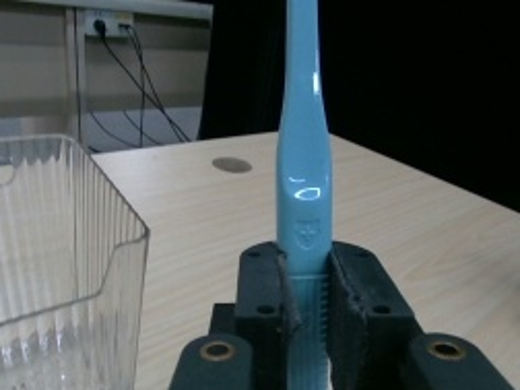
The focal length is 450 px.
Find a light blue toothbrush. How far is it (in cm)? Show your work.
Location: (302, 143)
Endpoints: (281, 247), (329, 247)
Size in the image = 329 − 281 = 48 px
Physical size ≈ 1.0 cm
Distance = focal length × physical size / size in the image = 450 × 1.0 / 48 = 9.4 cm
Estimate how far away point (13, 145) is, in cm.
20.4
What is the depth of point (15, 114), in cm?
140.0
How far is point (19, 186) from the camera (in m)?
0.213
